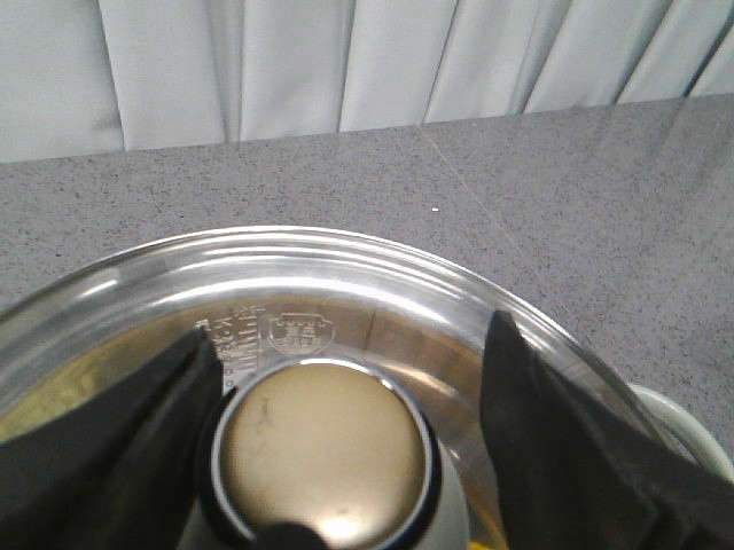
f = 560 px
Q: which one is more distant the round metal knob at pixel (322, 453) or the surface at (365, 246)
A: The surface at (365, 246).
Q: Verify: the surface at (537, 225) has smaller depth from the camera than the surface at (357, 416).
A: No.
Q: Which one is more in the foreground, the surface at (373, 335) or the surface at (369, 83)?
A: The surface at (373, 335).
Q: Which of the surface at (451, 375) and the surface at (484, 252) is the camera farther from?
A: The surface at (484, 252).
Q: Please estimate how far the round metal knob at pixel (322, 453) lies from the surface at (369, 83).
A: ~45.5 cm.
